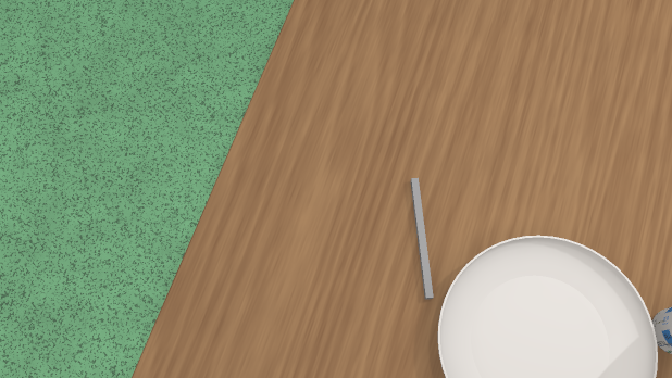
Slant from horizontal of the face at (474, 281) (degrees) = 22°
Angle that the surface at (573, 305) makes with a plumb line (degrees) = 90°
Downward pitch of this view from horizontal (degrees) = 69°
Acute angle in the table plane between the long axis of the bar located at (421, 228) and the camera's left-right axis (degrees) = 85°
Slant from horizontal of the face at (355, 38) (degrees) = 0°
